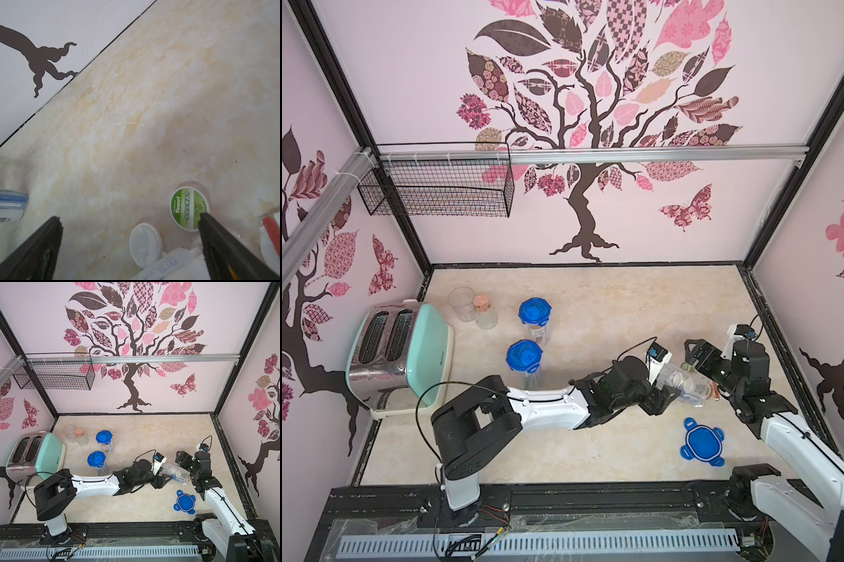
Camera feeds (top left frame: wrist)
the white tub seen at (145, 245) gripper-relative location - 2 centimetres to the right, then 12 centimetres down, then 6 centimetres forward
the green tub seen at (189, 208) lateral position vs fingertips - 7 centimetres to the right
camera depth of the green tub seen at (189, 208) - 19 centimetres
